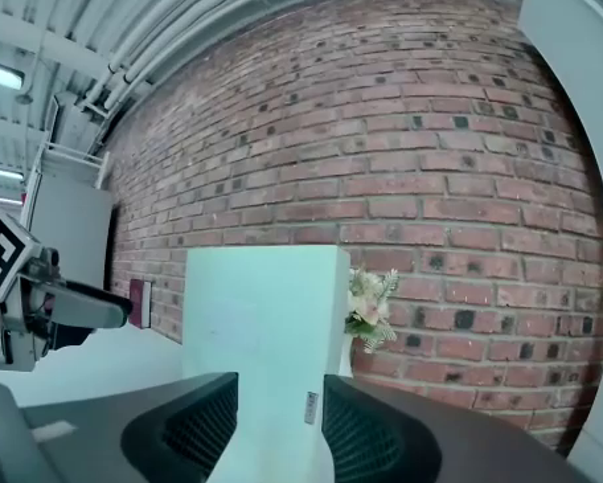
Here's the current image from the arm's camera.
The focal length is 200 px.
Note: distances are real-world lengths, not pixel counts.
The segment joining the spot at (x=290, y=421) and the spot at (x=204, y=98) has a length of 124 centimetres.
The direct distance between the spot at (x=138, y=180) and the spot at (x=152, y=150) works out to 21 centimetres.
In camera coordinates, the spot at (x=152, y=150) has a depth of 99 centimetres.
